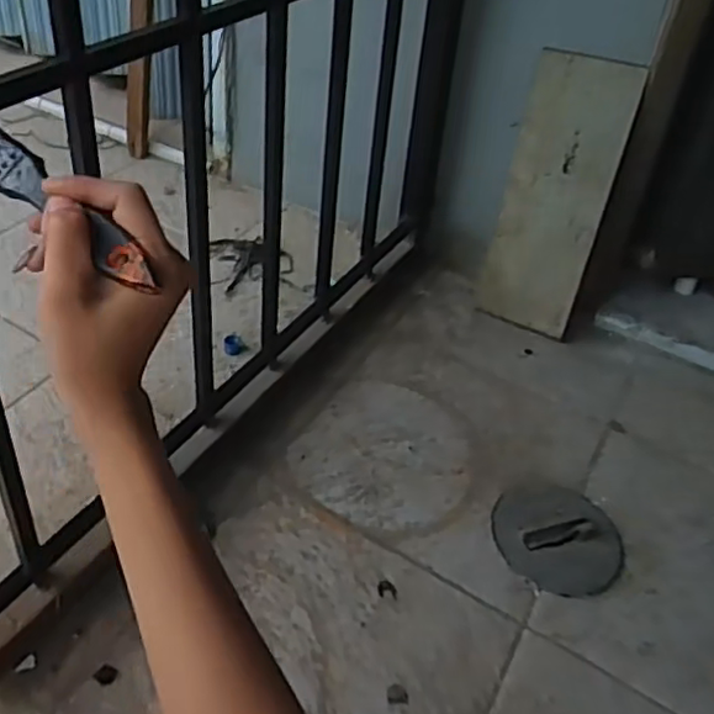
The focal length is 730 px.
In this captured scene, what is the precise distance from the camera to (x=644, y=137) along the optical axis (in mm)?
860

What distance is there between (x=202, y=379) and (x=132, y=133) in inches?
26.25

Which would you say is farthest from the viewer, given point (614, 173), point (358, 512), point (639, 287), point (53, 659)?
point (639, 287)

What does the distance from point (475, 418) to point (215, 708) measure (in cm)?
60.9

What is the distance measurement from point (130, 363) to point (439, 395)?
0.629 meters

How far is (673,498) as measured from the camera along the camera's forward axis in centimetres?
84.3

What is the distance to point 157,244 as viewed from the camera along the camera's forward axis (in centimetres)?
32.6

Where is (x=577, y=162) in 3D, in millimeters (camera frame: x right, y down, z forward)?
(266, -241, 896)

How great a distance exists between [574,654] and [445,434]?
0.256m

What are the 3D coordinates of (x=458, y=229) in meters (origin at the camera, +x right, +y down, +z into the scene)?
(0.142, -0.187, 1.052)

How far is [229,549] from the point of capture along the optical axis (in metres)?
0.744

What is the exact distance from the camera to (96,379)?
0.334 metres

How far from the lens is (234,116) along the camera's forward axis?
45.37 inches

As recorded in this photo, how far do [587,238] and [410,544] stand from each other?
43.5 centimetres

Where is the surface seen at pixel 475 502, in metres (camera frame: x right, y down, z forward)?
(0.121, 0.147, 0.814)

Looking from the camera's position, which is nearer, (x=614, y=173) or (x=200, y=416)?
(x=200, y=416)

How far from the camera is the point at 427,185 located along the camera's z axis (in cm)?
103.5

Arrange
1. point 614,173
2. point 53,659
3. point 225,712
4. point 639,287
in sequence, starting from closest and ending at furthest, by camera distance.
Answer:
point 225,712
point 53,659
point 614,173
point 639,287

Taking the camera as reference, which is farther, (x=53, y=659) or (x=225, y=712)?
(x=53, y=659)

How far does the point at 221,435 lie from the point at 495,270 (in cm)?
45.3

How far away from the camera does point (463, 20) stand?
89.1 cm

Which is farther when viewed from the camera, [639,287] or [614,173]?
[639,287]

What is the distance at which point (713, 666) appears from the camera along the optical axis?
0.729 m
